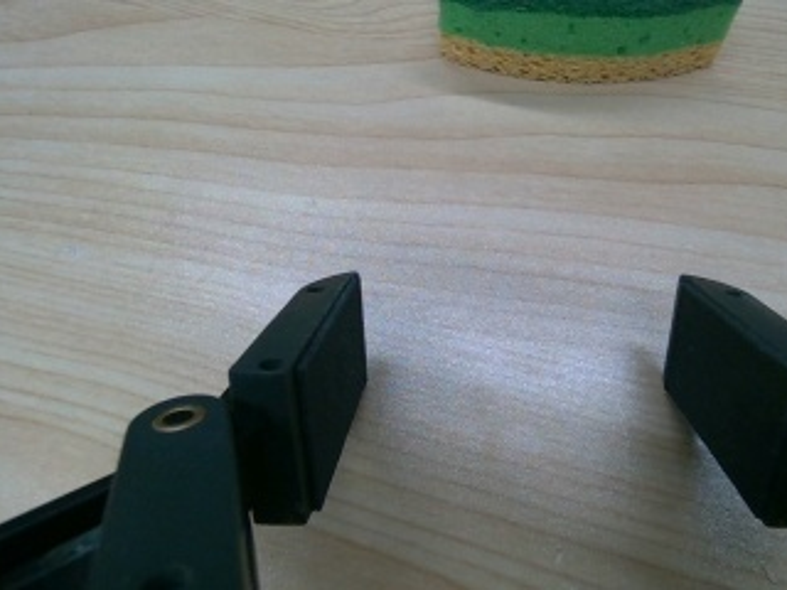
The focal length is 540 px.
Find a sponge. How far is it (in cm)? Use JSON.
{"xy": [586, 35], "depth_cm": 13.9}
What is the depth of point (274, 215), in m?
0.129
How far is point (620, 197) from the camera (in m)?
0.133
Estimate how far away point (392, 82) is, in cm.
15.1
